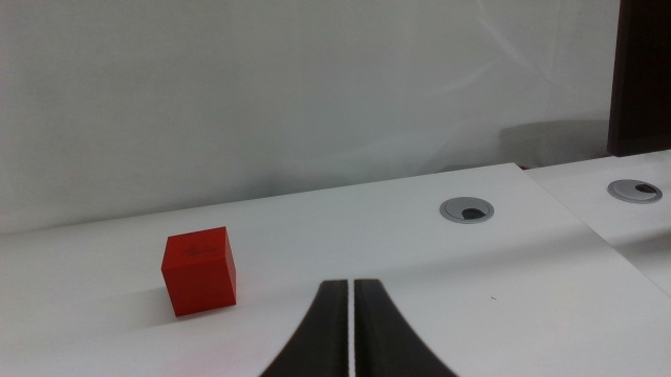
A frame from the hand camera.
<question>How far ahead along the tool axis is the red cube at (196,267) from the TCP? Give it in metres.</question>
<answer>0.233 m</answer>
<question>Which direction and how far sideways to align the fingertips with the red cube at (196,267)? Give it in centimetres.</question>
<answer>11.9 cm left</answer>
